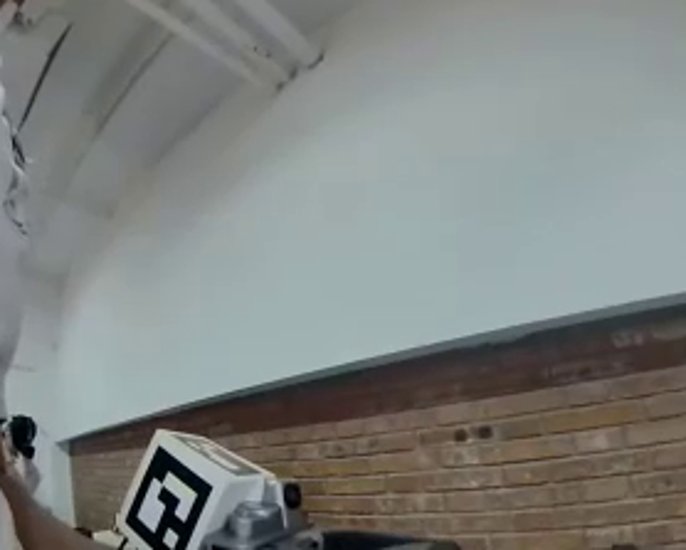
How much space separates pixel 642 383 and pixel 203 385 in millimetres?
1500

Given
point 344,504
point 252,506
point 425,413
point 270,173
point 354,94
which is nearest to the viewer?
point 252,506

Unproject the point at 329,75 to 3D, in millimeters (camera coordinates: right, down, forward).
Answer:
(-102, -817, 1615)

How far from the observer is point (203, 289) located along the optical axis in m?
1.702

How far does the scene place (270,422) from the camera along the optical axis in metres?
1.385

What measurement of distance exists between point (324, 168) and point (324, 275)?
1.316ft

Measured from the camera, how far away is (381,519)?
952mm

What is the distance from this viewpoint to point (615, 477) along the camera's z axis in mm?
565

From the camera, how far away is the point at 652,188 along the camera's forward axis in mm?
603

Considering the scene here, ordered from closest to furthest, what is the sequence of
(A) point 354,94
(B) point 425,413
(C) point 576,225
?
(C) point 576,225, (B) point 425,413, (A) point 354,94

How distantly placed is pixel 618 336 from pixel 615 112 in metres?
0.549

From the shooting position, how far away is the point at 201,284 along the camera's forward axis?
173.0cm

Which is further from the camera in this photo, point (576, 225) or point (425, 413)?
point (425, 413)

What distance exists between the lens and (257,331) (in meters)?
1.336

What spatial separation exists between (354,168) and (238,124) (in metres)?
1.054

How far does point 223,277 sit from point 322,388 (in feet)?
2.108

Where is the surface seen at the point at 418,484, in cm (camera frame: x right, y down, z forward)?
(16.4, 55.6, 90.2)

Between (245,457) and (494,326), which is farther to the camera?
(245,457)

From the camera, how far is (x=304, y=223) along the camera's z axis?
1334mm

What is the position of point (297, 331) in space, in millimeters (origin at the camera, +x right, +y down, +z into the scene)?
(-140, 166, 1193)

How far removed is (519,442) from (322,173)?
1066 millimetres

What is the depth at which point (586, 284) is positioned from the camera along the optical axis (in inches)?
25.20

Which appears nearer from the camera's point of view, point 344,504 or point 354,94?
point 344,504
